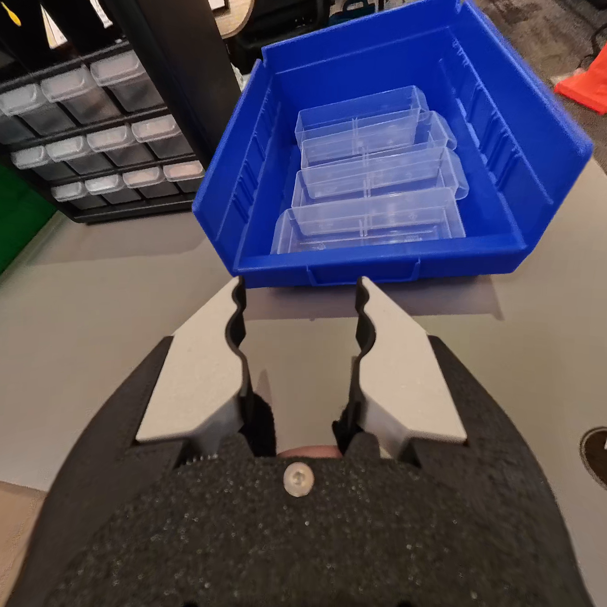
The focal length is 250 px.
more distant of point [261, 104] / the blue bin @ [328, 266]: Point [261, 104].
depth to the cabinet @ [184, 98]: 9.2 inches.
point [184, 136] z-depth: 10.1 inches.
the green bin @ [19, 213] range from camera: 15.3 inches.
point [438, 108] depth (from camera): 11.5 inches.
